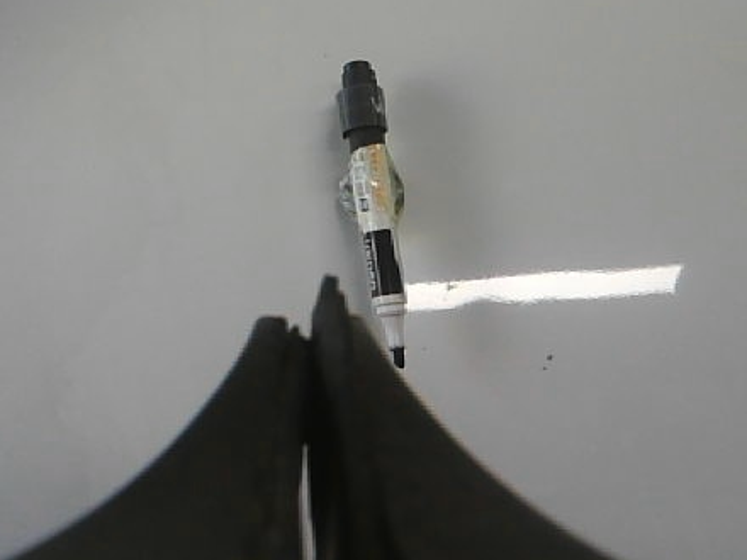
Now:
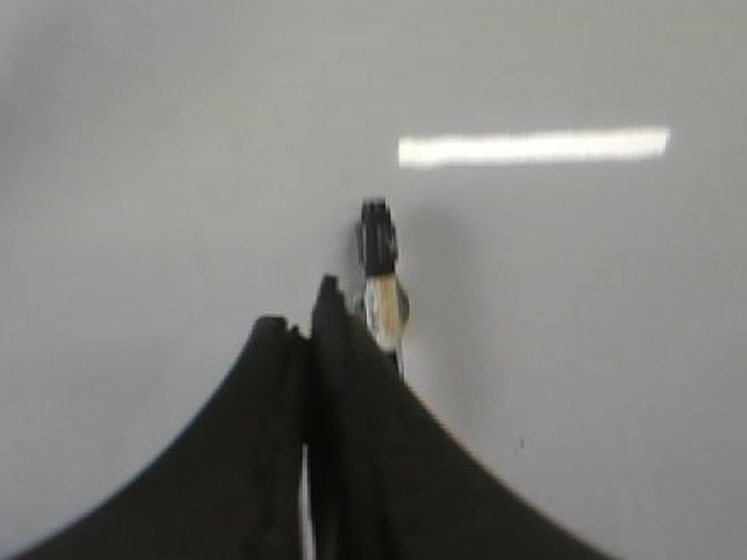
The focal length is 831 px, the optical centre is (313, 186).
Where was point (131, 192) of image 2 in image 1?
[82, 82]
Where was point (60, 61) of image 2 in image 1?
out of view
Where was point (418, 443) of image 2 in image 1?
on the gripper
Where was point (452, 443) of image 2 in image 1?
on the gripper
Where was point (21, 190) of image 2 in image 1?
out of view
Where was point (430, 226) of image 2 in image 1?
[422, 97]
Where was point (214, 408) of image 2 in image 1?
on the gripper
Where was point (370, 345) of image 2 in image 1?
on the gripper
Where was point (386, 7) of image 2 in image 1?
out of view
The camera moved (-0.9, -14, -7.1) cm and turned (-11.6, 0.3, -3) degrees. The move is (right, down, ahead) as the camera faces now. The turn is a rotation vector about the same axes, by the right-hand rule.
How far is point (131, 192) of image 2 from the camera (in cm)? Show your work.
Match in image 1: (82, 82)
Lens distortion: small
Corrected for the turn = (82, 82) rotated by (11.6, -0.3, 3) degrees = (76, -109)
Shift in y = -109 - 192 = -301 px
Pixels from centre = -109 - 186 = -295 px
Depth = (focal length · move down - pixels from centre · move ahead) / shift = (831 · (-14) - (-295) · (-7.1)) / (-301) = (-11634 - 2094.5) / (-301) = -13728.5 / (-301) = 45.6 cm
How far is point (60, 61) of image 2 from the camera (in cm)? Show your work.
Match in image 1: out of view, so can't triangulate
Depth by eye ≈ 46.0 cm
